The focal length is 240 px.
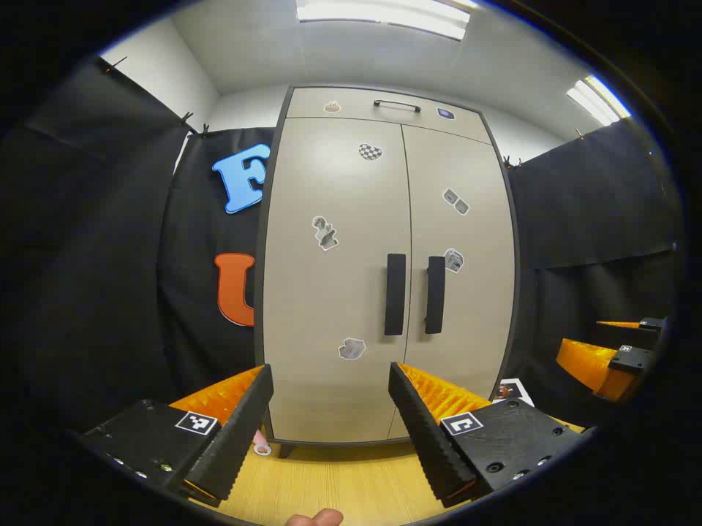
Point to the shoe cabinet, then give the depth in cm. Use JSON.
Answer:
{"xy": [384, 277], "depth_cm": 38.5}

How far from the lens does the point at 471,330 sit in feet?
1.297

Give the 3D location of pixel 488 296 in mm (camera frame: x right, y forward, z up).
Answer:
(275, 405, -73)

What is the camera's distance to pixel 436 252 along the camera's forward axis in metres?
0.398

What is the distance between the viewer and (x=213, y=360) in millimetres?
732

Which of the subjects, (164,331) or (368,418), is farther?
(164,331)

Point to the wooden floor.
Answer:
[340, 483]

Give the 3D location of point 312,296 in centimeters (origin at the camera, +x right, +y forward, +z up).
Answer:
(-6.2, 37.1, -6.1)

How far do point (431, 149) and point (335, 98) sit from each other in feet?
0.853

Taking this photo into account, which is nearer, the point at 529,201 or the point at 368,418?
the point at 368,418

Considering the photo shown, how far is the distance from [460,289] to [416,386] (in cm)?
33.1

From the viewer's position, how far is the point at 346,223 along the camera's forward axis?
1.267 feet

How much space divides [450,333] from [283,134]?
1.780 feet

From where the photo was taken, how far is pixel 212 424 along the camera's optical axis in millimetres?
56

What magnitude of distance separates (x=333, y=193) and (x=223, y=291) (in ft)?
2.119

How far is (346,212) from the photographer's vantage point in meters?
0.388

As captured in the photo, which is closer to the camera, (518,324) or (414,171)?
(414,171)

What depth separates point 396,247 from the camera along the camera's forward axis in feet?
1.285

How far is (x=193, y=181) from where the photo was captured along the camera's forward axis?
0.785m
